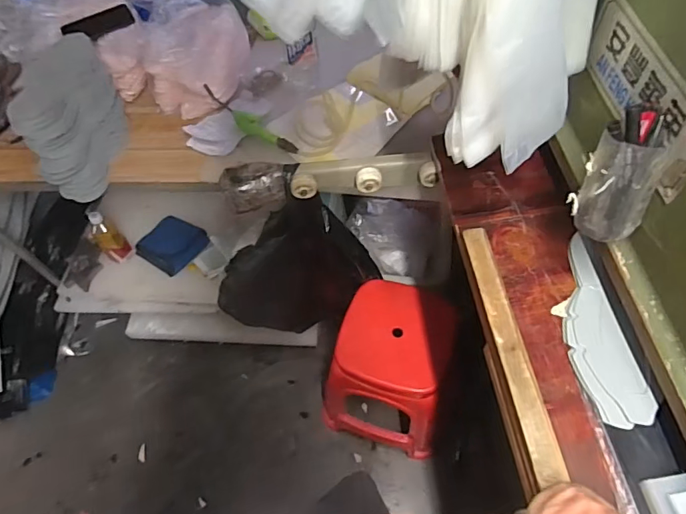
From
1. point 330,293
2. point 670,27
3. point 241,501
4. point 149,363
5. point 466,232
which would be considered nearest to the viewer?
point 670,27

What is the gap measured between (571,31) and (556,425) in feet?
1.43

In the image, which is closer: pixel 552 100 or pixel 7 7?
pixel 552 100

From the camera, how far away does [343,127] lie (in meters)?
1.02

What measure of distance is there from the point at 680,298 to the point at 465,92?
31.1 cm

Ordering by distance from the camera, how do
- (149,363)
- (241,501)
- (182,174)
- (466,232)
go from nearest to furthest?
(466,232), (182,174), (241,501), (149,363)

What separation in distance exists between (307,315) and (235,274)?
0.24m

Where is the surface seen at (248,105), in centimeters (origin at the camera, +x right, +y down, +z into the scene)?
(-22.3, -35.9, 112.4)

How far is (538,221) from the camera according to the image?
2.221 feet

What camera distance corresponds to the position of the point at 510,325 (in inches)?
22.49

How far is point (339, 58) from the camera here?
1.08 metres

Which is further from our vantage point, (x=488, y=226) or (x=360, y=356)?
(x=360, y=356)

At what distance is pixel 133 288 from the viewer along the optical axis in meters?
1.36

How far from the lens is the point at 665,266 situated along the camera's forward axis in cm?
49.6

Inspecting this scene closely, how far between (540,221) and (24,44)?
1.22 meters

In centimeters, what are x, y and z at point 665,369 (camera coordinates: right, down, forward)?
(34.5, 12.0, 49.3)

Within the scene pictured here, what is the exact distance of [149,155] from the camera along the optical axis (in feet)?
3.45

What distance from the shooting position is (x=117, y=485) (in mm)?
1324

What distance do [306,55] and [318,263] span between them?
1.542ft

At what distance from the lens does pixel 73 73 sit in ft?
3.02

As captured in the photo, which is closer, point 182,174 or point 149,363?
point 182,174

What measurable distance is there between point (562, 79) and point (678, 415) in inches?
14.23

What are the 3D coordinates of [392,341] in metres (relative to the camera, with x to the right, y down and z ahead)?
(0.115, 0.194, 1.085)
